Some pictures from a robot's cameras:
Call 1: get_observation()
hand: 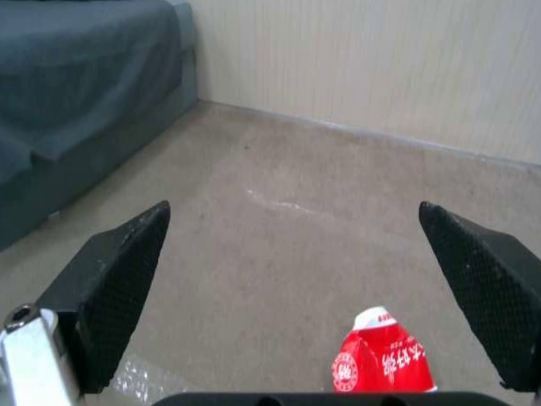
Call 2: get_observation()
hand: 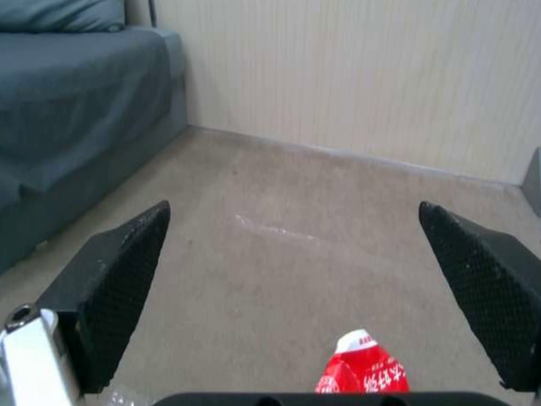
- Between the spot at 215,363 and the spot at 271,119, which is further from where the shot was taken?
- the spot at 271,119
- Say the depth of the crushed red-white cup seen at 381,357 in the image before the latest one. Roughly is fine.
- 43 cm
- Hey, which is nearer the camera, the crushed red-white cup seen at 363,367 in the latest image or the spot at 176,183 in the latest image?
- the crushed red-white cup seen at 363,367 in the latest image
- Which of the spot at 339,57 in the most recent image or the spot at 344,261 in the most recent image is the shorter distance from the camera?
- the spot at 344,261 in the most recent image
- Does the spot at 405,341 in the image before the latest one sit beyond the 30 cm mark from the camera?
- yes
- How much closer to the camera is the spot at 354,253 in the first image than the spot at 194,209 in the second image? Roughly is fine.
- 19 cm
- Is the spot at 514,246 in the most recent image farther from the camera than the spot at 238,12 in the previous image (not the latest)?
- no
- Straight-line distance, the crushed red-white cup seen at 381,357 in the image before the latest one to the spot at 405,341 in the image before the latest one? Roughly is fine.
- 5 cm
